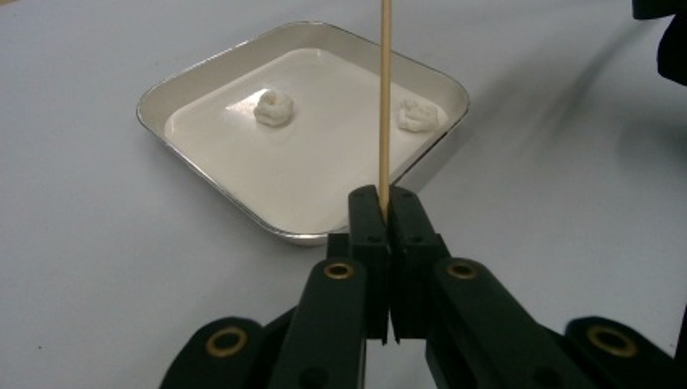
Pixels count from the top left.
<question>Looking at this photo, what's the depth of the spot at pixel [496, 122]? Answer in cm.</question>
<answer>That's 22.0 cm.</answer>
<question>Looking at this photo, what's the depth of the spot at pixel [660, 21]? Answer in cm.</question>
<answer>That's 31.9 cm.</answer>
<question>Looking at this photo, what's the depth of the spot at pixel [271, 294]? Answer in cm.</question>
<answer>That's 14.4 cm.</answer>
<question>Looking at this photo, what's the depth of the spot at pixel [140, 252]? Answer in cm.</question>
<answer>That's 15.5 cm.</answer>
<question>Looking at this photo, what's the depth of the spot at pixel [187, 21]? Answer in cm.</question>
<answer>That's 29.5 cm.</answer>
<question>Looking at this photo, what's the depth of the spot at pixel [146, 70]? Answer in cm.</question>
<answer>That's 24.6 cm.</answer>
